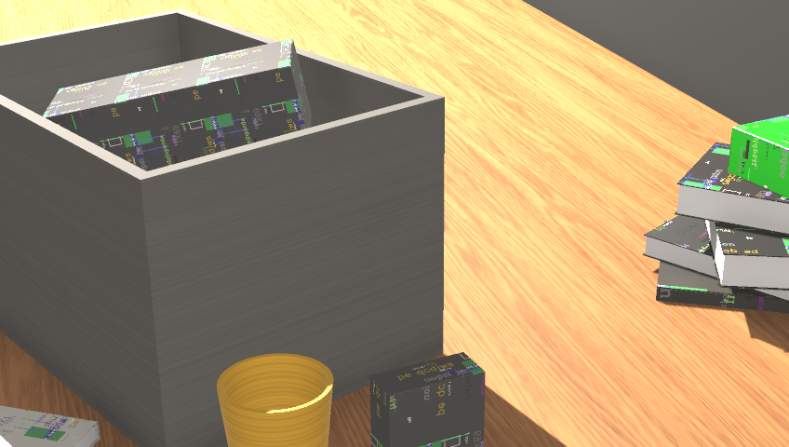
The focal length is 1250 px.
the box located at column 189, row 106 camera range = 0.954 m
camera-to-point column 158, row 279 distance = 0.826 m
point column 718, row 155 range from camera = 1.184 m
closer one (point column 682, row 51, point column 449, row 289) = point column 449, row 289
